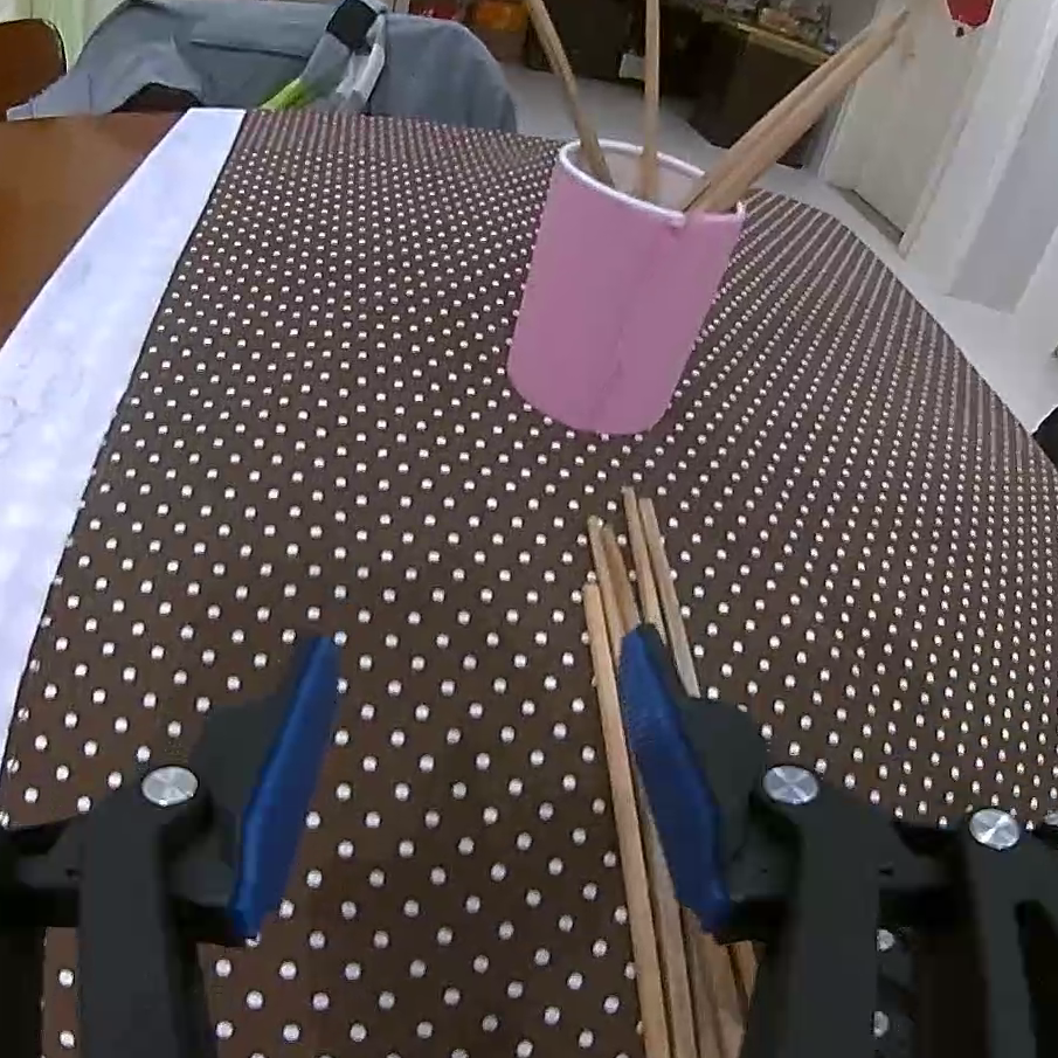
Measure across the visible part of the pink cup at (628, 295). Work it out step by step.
Real size ≈ 7.4 cm
Opposite edges: (531, 262), (703, 321)
Size in the image = √((703 - 531)² + (321 - 262)²) = 182 px
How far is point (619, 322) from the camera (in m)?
0.272
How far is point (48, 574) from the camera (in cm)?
20.7
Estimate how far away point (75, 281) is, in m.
0.327
